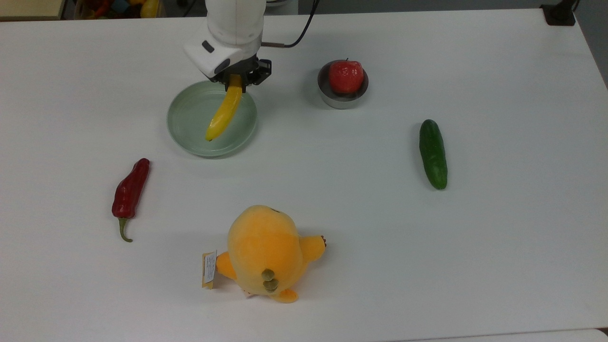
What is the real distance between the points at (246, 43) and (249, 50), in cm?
2.3
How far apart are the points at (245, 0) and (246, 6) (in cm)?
1.1
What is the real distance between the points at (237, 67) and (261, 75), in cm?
8.6
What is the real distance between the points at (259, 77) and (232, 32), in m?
0.19
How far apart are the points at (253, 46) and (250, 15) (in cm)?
8.8
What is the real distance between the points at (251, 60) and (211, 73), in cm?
9.6
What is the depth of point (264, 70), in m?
0.80
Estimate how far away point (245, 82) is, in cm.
83.3
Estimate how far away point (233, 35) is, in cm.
63.4
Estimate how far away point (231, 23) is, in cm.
59.8
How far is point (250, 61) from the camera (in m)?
0.73
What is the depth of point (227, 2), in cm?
56.1
